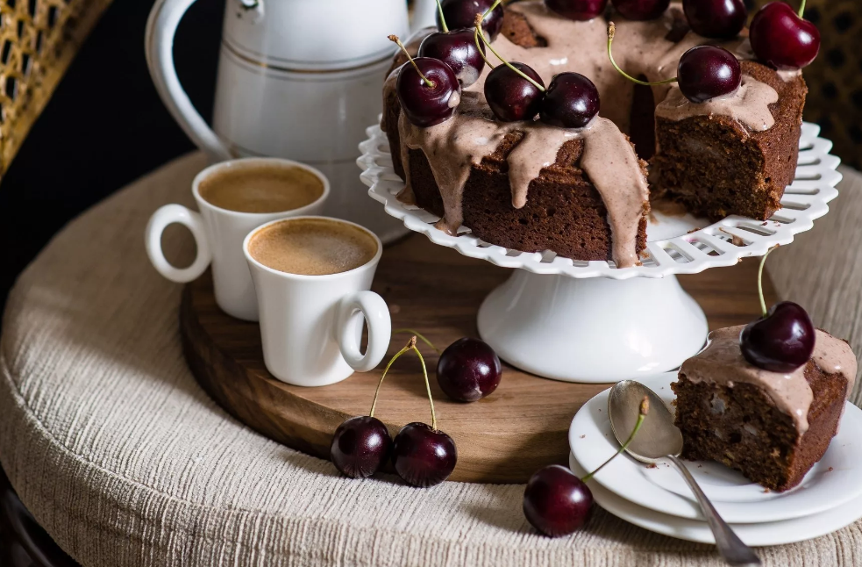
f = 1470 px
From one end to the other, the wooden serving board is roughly 266 mm.
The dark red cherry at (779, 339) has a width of 29 mm.
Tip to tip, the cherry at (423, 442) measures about 62 mm.
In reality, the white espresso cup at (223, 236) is 82 mm wide.
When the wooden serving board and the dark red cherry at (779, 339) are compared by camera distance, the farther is the wooden serving board.
